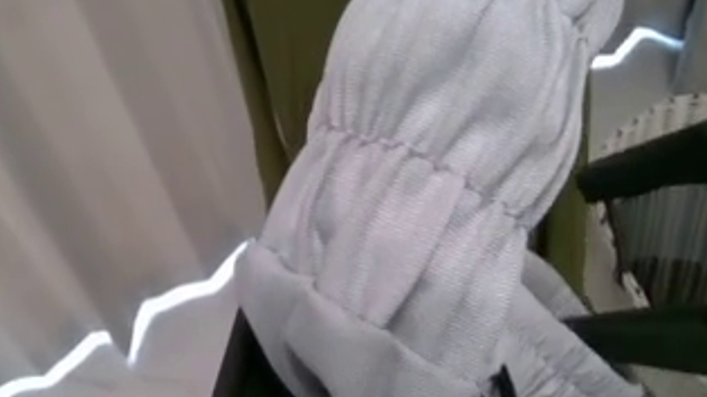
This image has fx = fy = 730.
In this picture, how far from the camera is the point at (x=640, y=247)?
1.32 m
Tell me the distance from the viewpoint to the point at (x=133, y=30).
1.25 m
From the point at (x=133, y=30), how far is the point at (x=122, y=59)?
0.06 m
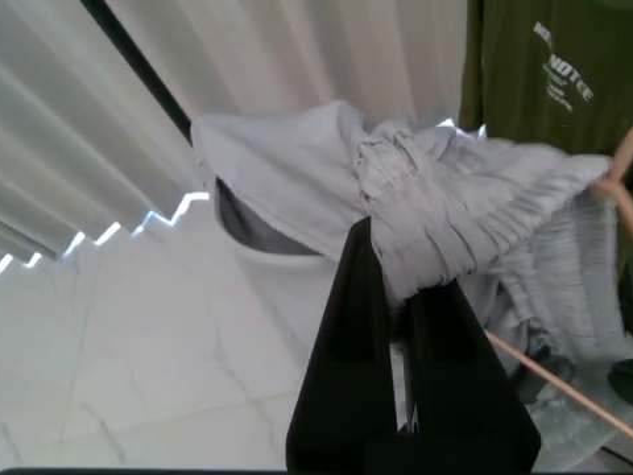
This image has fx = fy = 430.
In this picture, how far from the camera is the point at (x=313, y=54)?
1.29 m
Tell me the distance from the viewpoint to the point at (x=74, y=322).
1.65 m
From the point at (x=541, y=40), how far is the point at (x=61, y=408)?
1.69 m
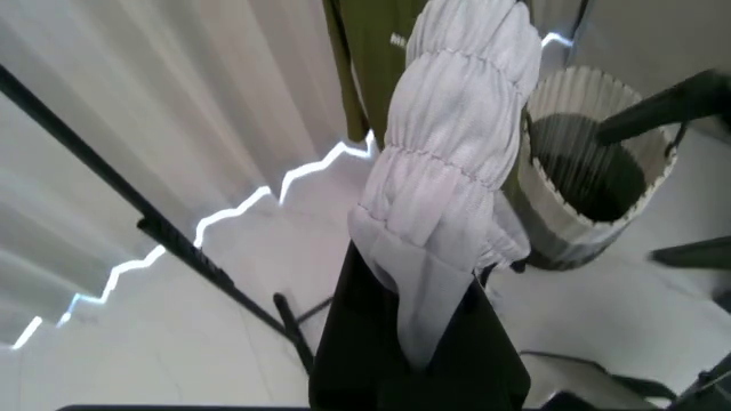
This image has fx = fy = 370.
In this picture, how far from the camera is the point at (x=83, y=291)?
1.41 m
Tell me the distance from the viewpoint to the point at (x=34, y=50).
0.92 m
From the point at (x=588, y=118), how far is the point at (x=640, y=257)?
0.47 m
